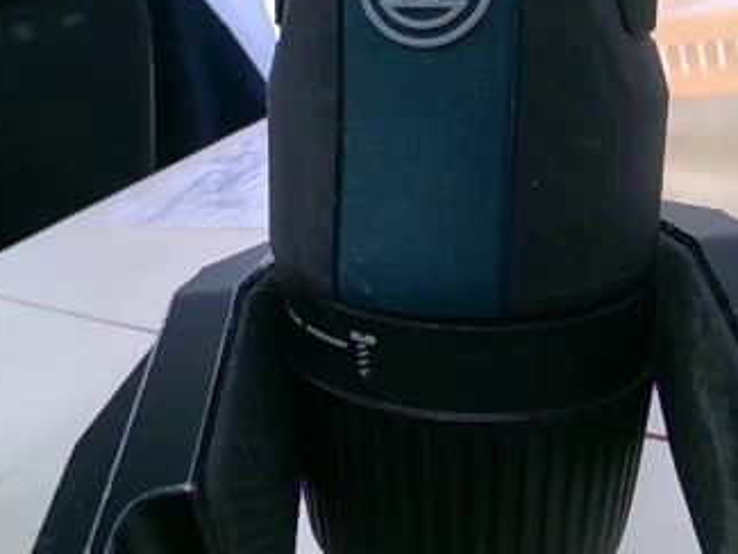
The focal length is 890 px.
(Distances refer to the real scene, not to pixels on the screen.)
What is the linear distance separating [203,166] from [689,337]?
0.616m

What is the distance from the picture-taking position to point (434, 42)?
69mm

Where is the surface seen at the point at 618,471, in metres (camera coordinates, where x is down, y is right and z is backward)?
(0.019, 0.024, -0.087)

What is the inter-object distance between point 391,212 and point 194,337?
0.020 metres

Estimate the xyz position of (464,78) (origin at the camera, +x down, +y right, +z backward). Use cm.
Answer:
(-1.6, 0.8, -6.9)

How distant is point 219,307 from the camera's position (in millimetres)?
79

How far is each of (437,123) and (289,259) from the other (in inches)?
0.78

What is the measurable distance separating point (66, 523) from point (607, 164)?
0.163ft

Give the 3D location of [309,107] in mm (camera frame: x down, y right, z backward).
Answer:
(-14, -5, -75)

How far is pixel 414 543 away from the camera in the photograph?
0.085m

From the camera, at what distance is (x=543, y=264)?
73 mm

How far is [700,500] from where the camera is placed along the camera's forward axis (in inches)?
2.96

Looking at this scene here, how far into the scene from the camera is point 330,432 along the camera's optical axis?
0.084 meters

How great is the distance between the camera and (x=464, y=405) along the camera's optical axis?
7.7 cm

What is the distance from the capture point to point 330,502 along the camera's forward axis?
3.52 inches

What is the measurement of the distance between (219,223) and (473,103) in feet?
1.666

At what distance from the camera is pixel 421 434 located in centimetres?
7.9
